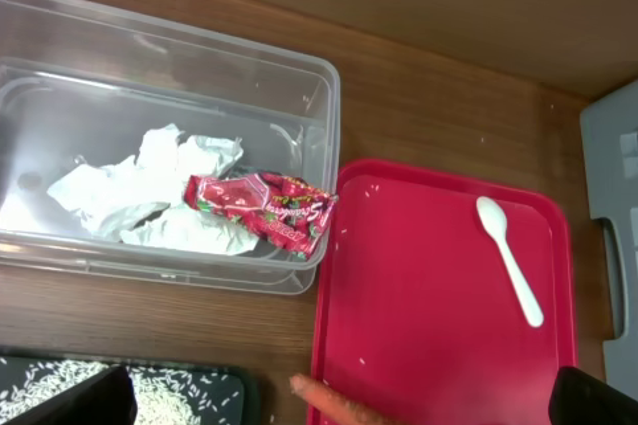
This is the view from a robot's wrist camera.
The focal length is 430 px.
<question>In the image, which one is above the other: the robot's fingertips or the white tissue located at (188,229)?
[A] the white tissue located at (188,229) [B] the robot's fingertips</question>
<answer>A</answer>
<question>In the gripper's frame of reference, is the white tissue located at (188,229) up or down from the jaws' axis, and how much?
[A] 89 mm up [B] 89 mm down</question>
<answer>B</answer>
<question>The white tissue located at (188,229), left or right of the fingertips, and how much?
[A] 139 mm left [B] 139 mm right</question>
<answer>A</answer>
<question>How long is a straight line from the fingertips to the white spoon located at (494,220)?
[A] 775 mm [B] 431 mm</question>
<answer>B</answer>
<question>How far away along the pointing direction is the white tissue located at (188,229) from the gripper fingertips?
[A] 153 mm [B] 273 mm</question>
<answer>B</answer>
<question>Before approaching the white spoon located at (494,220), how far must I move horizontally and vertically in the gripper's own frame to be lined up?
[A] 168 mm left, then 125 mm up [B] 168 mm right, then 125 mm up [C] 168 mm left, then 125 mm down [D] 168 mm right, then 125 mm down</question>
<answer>D</answer>
